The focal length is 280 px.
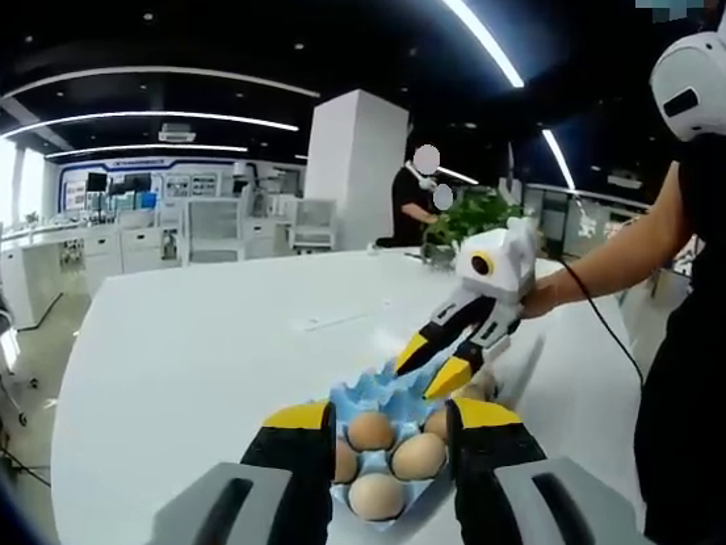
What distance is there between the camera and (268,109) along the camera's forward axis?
426.1cm

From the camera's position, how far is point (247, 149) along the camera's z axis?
5.991 meters

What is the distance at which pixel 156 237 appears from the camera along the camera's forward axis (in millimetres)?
1885

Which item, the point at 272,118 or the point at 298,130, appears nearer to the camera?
the point at 272,118

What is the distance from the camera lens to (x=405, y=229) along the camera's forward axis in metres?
1.841

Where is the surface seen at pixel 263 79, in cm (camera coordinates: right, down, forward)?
(-149.7, -275.4, 310.4)

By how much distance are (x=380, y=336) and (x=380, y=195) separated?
10.966 feet

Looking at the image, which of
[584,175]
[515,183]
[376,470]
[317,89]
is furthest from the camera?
[584,175]

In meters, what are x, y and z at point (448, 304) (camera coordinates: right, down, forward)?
(0.101, 0.037, 0.317)

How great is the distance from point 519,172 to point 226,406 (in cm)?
260.7

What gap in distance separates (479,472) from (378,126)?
3.861 meters

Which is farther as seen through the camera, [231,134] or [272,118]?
[231,134]

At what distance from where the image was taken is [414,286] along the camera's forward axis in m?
0.827

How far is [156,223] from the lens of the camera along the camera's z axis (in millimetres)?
1929

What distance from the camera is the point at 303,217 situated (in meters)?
2.960

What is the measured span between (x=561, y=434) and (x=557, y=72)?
3313mm

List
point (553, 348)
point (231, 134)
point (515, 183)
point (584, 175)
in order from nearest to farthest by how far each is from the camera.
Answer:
point (553, 348) → point (515, 183) → point (584, 175) → point (231, 134)

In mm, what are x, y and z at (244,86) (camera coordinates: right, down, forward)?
(-1901, -2869, 3317)

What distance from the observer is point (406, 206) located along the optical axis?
1782 mm

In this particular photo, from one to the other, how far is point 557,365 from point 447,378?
31.4 cm

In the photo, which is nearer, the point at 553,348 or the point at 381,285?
the point at 553,348

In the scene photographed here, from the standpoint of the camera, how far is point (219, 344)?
1.330 ft

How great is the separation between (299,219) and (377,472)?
290.6 cm
